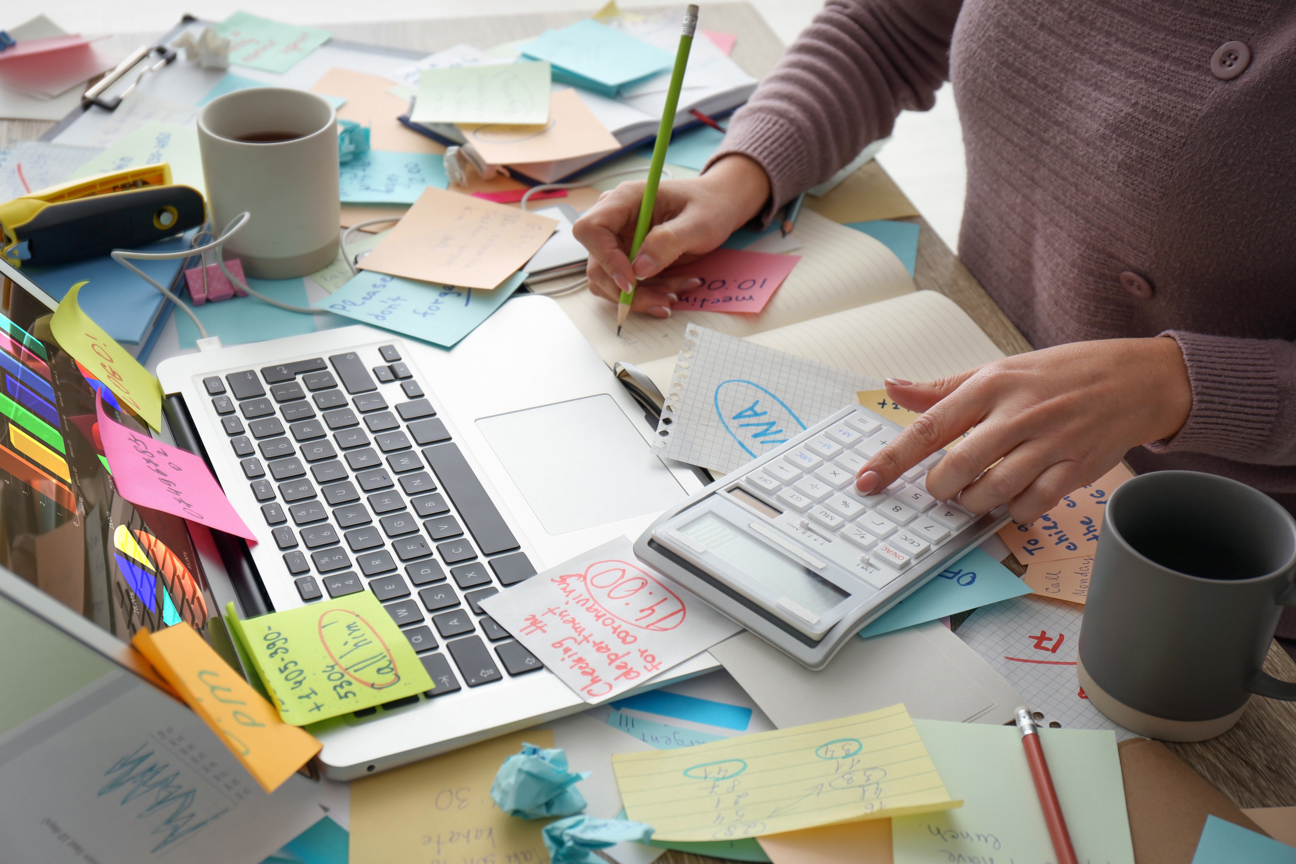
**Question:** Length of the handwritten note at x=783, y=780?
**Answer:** Probably 11.9 cm.

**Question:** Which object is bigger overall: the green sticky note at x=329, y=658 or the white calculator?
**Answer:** bigger is the white calculator

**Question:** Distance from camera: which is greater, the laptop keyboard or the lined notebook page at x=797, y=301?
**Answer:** Looks like the lined notebook page.

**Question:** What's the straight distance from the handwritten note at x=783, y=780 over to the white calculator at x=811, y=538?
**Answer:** Somewhere around 11.4 cm.

